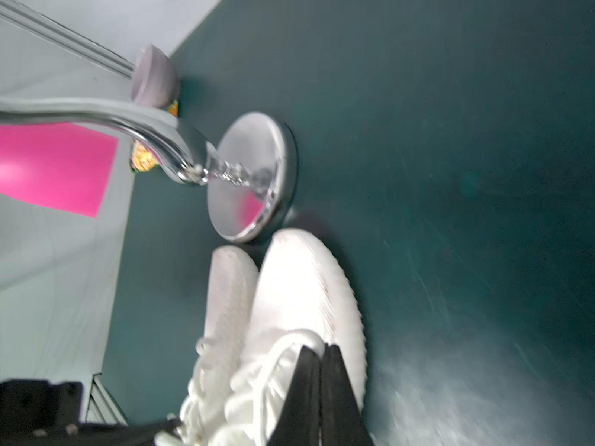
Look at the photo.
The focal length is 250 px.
Quick check: how far is the spot at (562,336) from the spot at (147,304) in cm?
54.5 cm
What is the distance between the camera and the spot at (562,336) in cm?
12.1 cm
Is the spot at (248,382) less than 9.9 cm away from where the picture was taken? Return a boolean.
false
Estimate the camera's range to the spot at (19,197). Use cm.
23.7 cm
